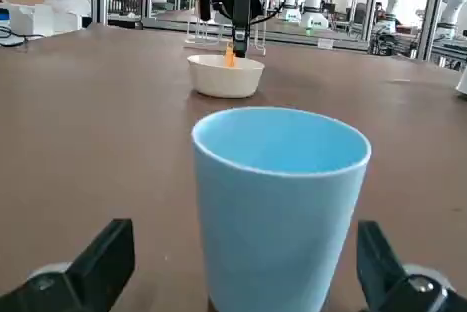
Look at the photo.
to point at the blue cup at (267, 246) how must the gripper move in left right and up down
(in cm)
Right: 0.8 centimetres, down: 0.5 centimetres
